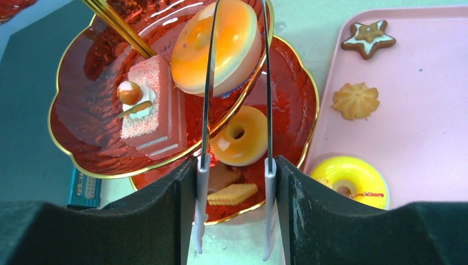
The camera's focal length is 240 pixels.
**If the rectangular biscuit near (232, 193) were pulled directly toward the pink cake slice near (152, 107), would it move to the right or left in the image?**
Left

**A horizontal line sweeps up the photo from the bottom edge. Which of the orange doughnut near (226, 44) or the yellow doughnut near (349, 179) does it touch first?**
The yellow doughnut

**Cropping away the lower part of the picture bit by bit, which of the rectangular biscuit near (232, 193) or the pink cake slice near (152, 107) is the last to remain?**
The pink cake slice

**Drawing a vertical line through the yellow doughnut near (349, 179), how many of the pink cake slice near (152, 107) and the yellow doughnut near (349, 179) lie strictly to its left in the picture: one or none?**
One

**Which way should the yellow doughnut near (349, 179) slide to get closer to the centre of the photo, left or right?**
Left

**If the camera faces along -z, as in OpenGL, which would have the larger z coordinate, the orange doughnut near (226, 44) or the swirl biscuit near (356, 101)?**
The orange doughnut

